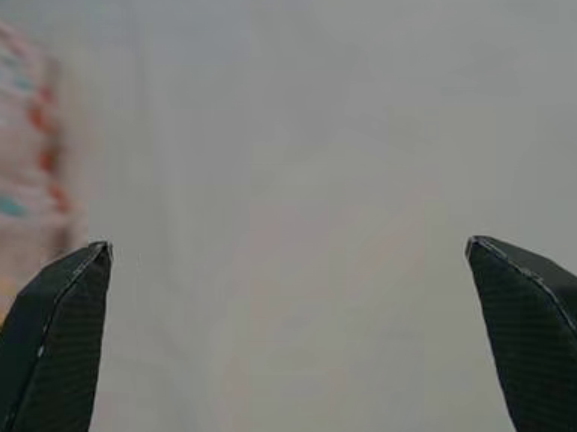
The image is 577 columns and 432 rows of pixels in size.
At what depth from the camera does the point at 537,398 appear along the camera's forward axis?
0.307 ft

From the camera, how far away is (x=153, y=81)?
50.2cm

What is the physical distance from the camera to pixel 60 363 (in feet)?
0.269

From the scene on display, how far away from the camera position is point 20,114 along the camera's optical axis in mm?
436

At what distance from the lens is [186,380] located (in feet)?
0.882

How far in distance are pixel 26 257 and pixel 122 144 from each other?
12.8 cm

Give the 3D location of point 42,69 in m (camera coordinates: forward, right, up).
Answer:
(0.498, -0.213, 0.126)

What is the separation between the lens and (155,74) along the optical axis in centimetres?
51.3

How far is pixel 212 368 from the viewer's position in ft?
0.879

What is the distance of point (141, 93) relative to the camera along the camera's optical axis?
497mm

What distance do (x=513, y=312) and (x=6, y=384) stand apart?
0.076 meters

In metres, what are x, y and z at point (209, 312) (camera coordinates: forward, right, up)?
(0.291, -0.038, -0.046)

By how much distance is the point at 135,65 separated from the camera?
0.543 metres

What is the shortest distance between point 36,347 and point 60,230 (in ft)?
1.114

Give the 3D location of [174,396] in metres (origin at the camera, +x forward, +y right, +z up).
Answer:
(0.265, -0.050, -0.078)
